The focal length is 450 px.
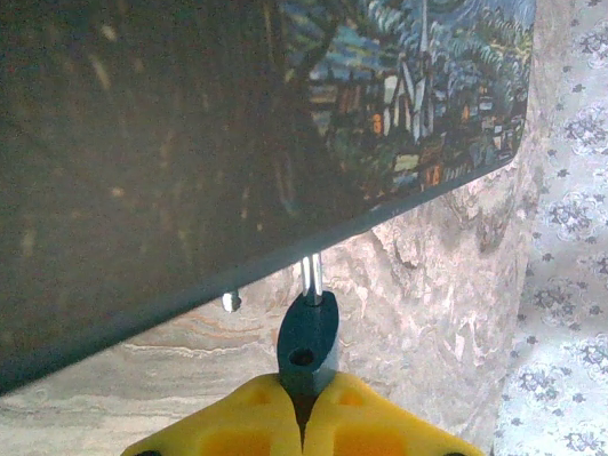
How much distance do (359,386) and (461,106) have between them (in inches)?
2.30

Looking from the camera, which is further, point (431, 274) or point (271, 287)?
point (431, 274)

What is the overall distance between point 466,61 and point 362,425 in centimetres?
7.1

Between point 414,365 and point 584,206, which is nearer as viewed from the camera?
point 414,365

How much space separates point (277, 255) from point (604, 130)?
2.234 feet

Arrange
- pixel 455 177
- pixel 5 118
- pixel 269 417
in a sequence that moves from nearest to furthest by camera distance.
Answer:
pixel 5 118 < pixel 269 417 < pixel 455 177

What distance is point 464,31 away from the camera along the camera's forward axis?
0.086m

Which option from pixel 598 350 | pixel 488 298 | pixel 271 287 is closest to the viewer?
pixel 271 287

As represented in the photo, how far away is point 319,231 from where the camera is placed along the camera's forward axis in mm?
61

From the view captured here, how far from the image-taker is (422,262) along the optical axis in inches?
11.43

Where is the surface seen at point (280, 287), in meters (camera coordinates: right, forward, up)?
(-0.009, 0.177, -0.024)

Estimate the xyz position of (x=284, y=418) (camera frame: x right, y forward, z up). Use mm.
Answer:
(-3, 71, -31)

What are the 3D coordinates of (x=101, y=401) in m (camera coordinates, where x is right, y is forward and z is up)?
(-0.056, 0.121, -0.048)

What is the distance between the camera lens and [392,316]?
26.4cm

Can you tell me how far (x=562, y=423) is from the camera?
584 mm

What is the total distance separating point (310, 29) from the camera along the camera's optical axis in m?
0.053

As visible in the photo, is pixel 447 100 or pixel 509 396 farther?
pixel 509 396

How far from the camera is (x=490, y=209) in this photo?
39.7 cm

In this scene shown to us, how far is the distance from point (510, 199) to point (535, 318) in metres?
0.254

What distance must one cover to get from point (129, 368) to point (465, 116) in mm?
110

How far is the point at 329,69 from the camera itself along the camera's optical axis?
0.058 meters

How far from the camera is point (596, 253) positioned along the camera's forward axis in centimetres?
58.4

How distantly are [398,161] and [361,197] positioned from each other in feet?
0.039
